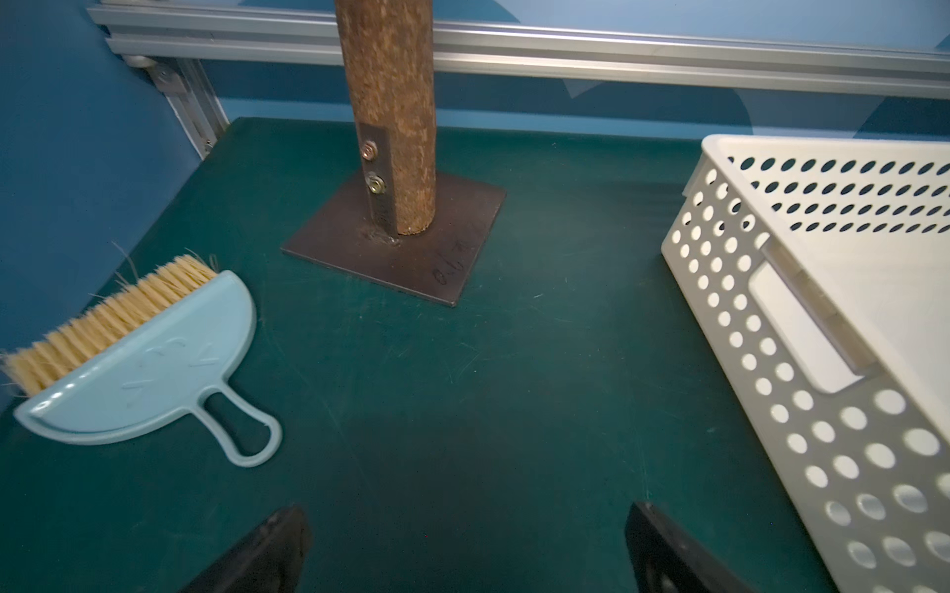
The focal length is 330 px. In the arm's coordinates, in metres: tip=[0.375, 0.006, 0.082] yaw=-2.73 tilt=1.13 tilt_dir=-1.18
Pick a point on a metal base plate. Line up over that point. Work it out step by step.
Metal base plate: pixel (402, 258)
Going straight down, the gripper lands at: (462, 542)
Error right in the picture ~ -0.047 m
Error up in the picture ~ 0.168 m
Picture right, in the arm's axes = (cos(yaw), sin(yaw)) = (cos(-2.73), sin(-2.73)) = (-0.916, -0.400)
Picture up, in the arm's axes = (-sin(yaw), cos(yaw)) = (0.400, -0.916)
Move = error right * picture right + error up * picture up = -0.047 * (-0.916, -0.400) + 0.168 * (0.400, -0.916) = (0.110, -0.135) m
Goal = tip + move = (0.375, 0.006) + (0.110, -0.135) = (0.485, -0.129) m
Length of the move = sqrt(0.110**2 + (-0.135)**2) = 0.174 m
Lined up before moving (within 0.02 m)? 0.174 >= 0.02, so no
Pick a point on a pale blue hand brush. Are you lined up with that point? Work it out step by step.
Pale blue hand brush: pixel (139, 359)
Going straight down, the gripper lands at: (462, 542)
Error right in the picture ~ -0.182 m
Error up in the picture ~ 0.081 m
Picture right, in the arm's axes = (cos(yaw), sin(yaw)) = (cos(-2.73), sin(-2.73)) = (-0.916, -0.400)
Picture up, in the arm's axes = (-sin(yaw), cos(yaw)) = (0.400, -0.916)
Move = error right * picture right + error up * picture up = -0.182 * (-0.916, -0.400) + 0.081 * (0.400, -0.916) = (0.199, -0.001) m
Goal = tip + move = (0.375, 0.006) + (0.199, -0.001) = (0.574, 0.005) m
Length of the move = sqrt(0.199**2 + (-0.001)**2) = 0.199 m
Lined up (within 0.02 m)? 0.199 >= 0.02, so no
